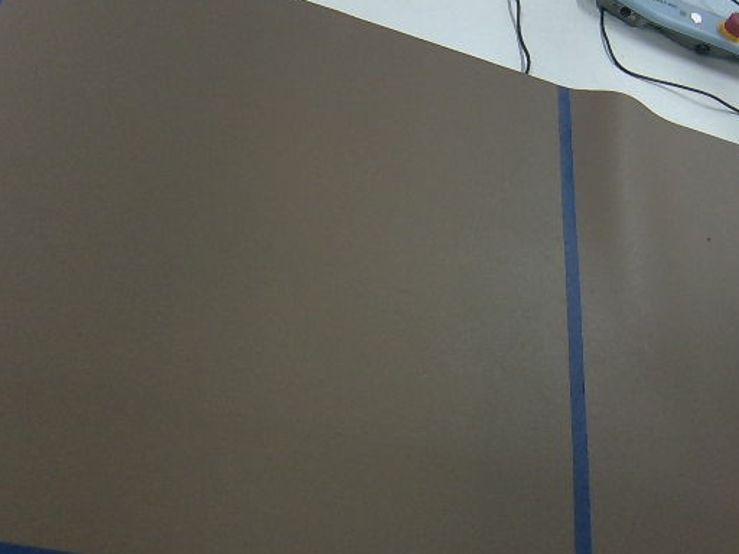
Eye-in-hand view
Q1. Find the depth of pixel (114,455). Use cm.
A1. Around 31.6 centimetres.

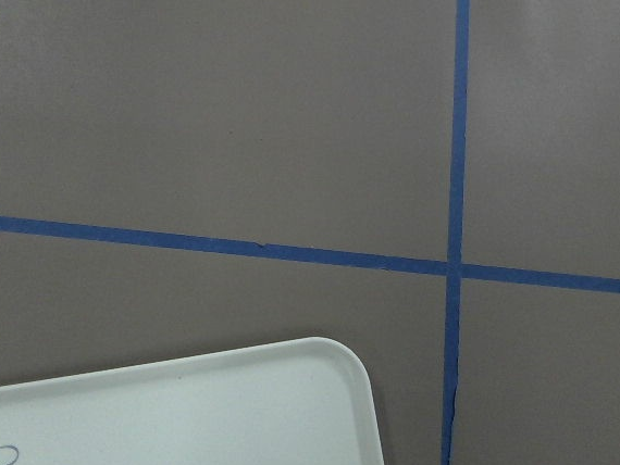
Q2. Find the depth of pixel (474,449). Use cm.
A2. Around 32.1 centimetres.

